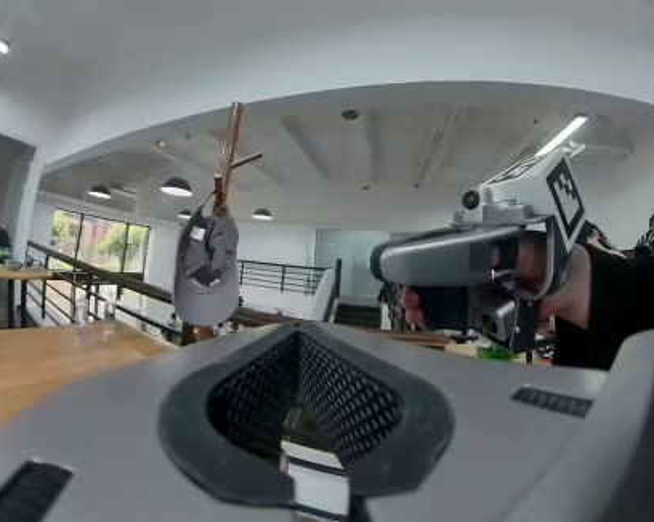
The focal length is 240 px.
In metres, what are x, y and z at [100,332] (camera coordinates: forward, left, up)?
(1.016, 1.197, -0.459)

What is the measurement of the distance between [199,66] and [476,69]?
1.838m

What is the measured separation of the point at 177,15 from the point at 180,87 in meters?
1.309

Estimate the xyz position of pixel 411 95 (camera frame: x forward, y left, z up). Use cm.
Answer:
(105.3, -46.7, 84.5)

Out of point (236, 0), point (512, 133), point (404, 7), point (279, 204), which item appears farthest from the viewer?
point (279, 204)

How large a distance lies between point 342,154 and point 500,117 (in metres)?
3.383

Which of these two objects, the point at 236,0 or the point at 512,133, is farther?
the point at 512,133

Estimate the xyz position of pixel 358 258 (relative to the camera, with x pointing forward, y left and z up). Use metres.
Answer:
(7.776, -0.991, 0.064)

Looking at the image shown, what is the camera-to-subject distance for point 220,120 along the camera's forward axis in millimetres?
1353

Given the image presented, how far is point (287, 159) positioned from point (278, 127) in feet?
5.132

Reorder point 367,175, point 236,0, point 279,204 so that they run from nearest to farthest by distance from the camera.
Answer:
point 236,0
point 367,175
point 279,204

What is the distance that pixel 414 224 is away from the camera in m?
6.864

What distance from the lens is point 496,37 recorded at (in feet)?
2.724

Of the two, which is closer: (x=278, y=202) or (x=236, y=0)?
(x=236, y=0)

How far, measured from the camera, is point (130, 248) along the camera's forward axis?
7.026m

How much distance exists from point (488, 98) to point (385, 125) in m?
3.140

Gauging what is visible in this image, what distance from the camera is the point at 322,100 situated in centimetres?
114.1

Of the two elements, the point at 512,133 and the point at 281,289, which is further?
the point at 281,289

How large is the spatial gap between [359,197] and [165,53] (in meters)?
6.206

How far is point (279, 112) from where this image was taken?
1.280 metres

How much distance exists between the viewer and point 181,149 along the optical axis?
4.707 meters

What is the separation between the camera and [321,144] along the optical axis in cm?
487.6

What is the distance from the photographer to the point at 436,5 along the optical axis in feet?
2.880
